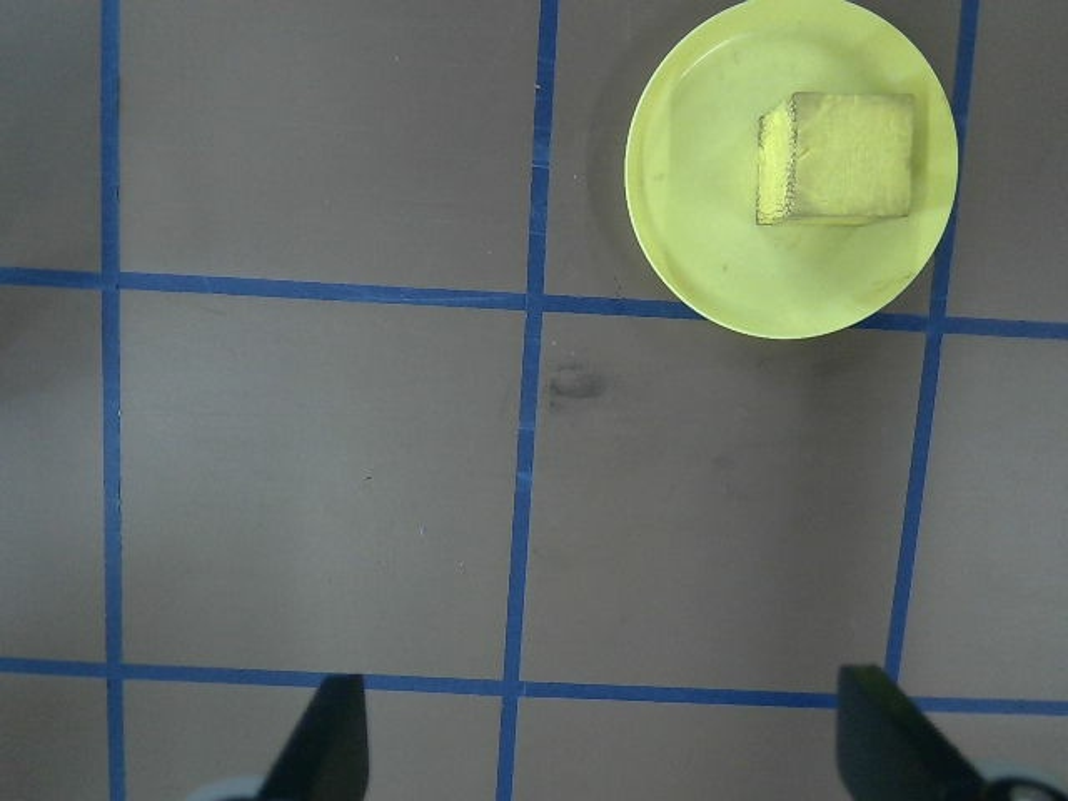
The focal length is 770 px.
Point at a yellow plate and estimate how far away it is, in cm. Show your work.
Location: (780, 282)
Opposite edges: (626, 169), (957, 169)
Size in pixels = 957 - 626 = 331 px
Physical size ~ 18.3 cm
Depth = focal length * physical size / size in pixels = 770 * 18.3 / 331 = 42.6 cm
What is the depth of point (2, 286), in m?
0.441
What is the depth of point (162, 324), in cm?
44.6
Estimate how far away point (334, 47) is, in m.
0.428
